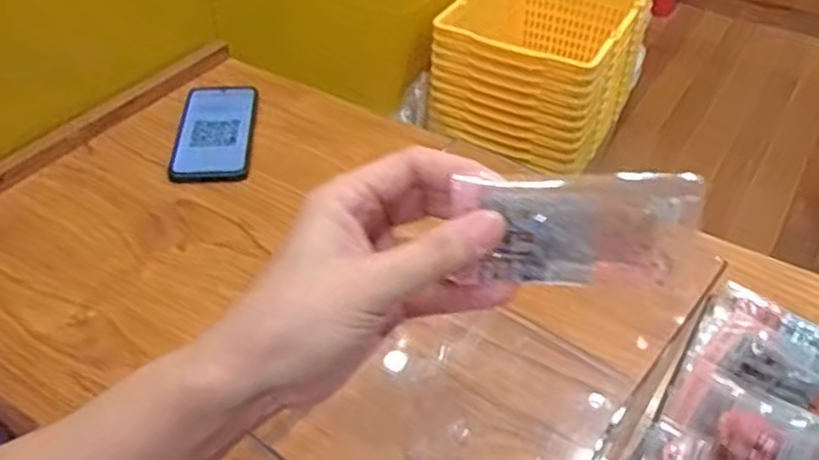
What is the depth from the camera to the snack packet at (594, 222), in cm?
28.7
